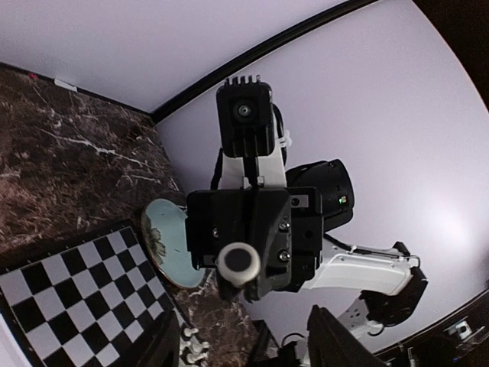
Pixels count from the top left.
The distance from the fingertips to the checkered board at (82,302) is 10.7 inches.
